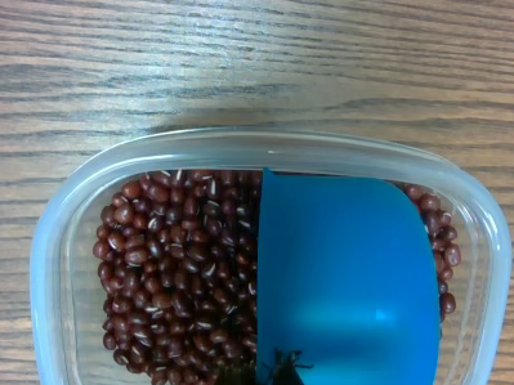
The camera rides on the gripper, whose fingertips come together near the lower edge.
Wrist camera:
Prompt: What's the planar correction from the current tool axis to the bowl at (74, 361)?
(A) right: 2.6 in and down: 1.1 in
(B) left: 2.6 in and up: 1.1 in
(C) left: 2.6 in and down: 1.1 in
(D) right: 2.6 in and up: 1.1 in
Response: (C) left: 2.6 in and down: 1.1 in

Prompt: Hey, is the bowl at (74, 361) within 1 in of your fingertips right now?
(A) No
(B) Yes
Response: (A) No

